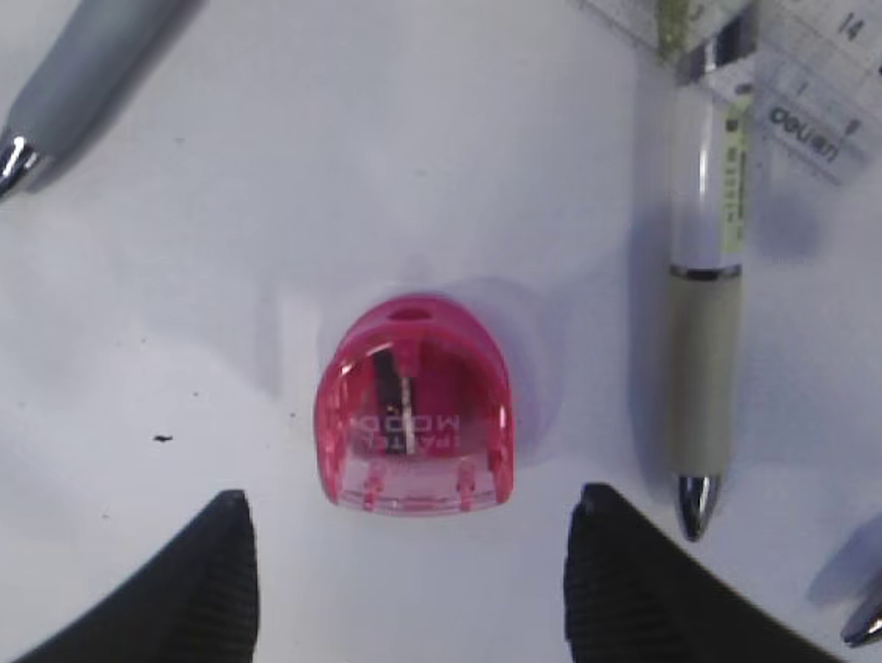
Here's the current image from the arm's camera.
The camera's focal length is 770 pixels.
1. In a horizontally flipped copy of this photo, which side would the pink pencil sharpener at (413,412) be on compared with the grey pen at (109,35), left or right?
left
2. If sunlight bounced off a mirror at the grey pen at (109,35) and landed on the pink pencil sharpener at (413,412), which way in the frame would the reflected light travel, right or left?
right
